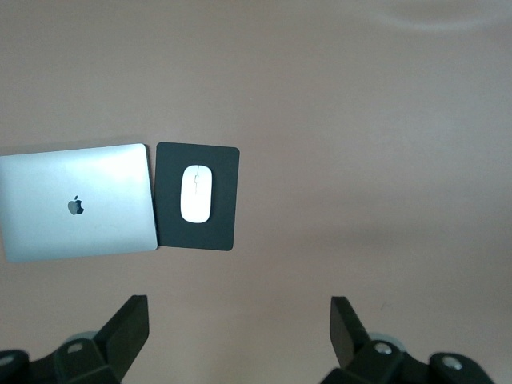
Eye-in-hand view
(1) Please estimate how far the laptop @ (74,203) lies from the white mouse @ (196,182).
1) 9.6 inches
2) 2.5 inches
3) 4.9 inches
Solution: 1
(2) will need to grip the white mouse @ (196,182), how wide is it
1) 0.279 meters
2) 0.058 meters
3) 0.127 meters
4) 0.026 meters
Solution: 2
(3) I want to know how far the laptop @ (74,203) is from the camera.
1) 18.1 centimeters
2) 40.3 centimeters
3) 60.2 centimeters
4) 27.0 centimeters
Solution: 3
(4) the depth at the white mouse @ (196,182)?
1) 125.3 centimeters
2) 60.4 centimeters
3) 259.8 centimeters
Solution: 2
